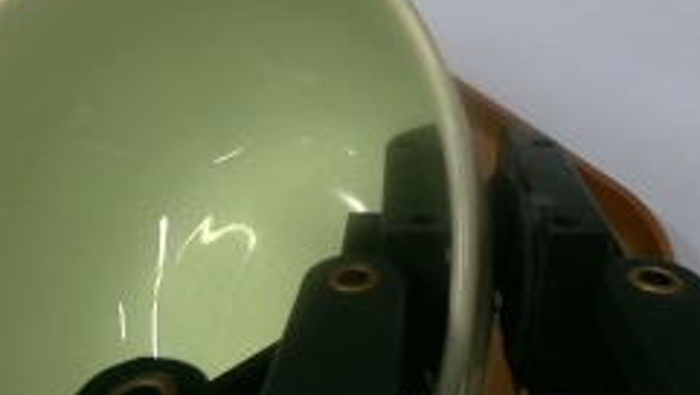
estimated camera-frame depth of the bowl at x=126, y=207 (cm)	17.0
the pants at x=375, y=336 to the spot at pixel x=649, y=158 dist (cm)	Can't see any pants.
